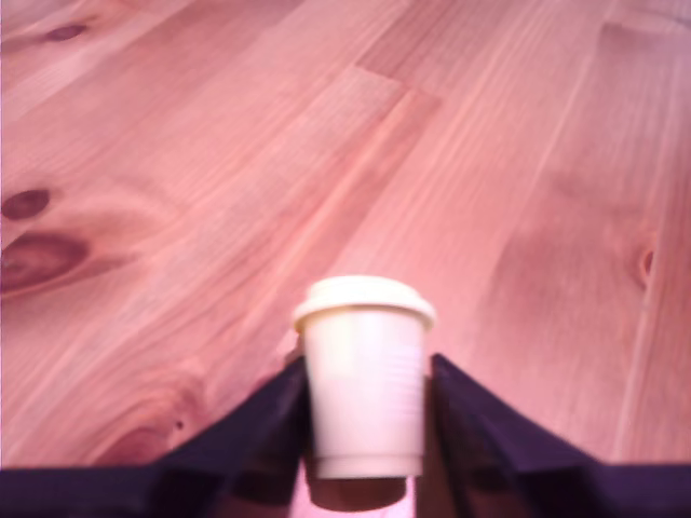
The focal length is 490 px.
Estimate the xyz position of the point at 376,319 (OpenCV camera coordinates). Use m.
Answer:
(0.007, 0.013, 0.107)

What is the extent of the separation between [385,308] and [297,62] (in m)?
0.153

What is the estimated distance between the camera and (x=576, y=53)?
0.777 feet

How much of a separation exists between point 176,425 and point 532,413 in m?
0.094

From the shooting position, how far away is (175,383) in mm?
133

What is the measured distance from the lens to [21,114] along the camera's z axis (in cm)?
19.0

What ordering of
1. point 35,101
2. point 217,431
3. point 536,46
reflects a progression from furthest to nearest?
point 536,46
point 35,101
point 217,431

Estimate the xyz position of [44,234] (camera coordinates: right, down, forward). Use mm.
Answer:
(-96, -8, 158)

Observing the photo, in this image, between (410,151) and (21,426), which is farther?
(410,151)

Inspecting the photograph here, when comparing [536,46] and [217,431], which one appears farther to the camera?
[536,46]

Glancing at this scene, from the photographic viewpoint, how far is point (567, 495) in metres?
0.062

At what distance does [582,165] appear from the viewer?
0.191m

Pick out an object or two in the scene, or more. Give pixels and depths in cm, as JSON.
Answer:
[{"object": "cream-beige coffee capsule", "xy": [363, 383], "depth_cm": 10.4}]

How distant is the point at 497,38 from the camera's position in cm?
24.1

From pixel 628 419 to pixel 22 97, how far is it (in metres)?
0.241

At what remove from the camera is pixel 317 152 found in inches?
7.39

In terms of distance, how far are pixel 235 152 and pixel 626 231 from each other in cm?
14.4

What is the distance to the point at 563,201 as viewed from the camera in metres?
0.180
